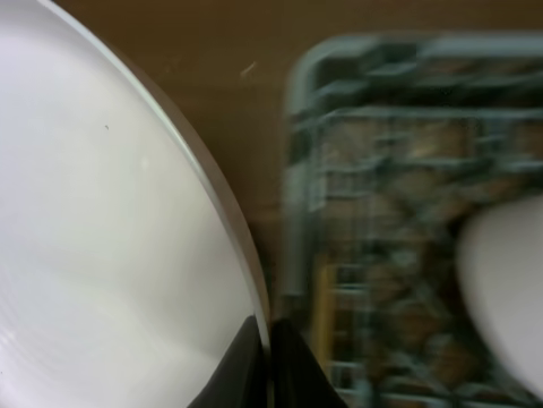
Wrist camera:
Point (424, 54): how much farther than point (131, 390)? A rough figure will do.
48 millimeters
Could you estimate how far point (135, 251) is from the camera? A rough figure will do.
140 millimeters
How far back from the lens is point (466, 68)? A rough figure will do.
213 millimeters
